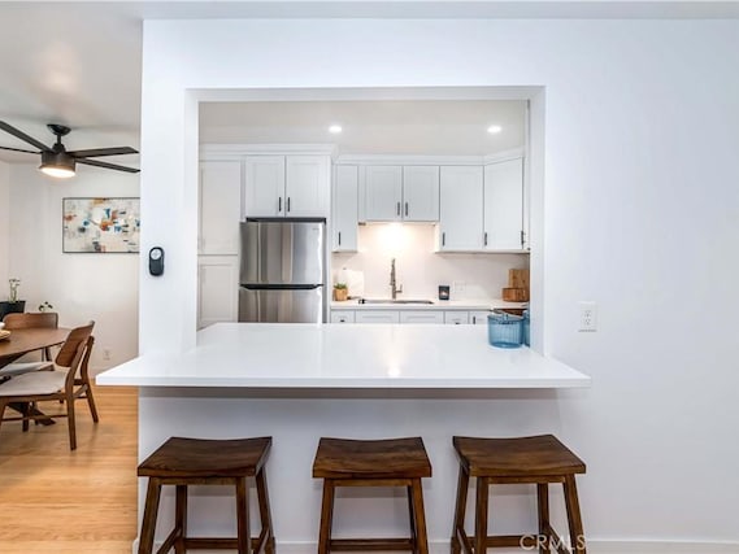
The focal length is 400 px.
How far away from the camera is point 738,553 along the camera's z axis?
159cm

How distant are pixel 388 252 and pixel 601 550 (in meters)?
3.03

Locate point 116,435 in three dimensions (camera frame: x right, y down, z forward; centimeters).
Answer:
(-184, 115, 293)

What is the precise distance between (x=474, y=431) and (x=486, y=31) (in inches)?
63.4

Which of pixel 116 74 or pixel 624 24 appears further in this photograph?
pixel 116 74

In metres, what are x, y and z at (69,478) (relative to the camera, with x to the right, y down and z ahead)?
(-1.75, 1.17, 2.35)

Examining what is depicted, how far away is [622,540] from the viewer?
1620 mm

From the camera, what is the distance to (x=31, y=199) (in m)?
4.21

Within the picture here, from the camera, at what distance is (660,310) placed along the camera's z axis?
1.61 m

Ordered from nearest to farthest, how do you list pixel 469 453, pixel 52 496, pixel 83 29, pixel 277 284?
1. pixel 469 453
2. pixel 83 29
3. pixel 52 496
4. pixel 277 284

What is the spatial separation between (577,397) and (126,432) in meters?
3.03

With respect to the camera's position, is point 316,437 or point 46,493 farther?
point 46,493

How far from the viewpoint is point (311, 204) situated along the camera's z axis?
358 cm

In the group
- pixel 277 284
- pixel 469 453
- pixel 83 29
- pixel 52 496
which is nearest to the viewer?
pixel 469 453

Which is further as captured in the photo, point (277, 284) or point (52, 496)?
point (277, 284)

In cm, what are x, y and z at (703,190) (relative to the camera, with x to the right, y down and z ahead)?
(134, -35, 160)

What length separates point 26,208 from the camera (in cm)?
420

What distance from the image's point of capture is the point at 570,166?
5.26ft

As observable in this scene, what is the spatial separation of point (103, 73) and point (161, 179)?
3.49 ft

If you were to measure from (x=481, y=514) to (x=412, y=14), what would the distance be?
184 cm

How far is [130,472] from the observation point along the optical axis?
2.43 m

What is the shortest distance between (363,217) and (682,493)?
2.98 m

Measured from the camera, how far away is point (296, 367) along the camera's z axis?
1.35 metres
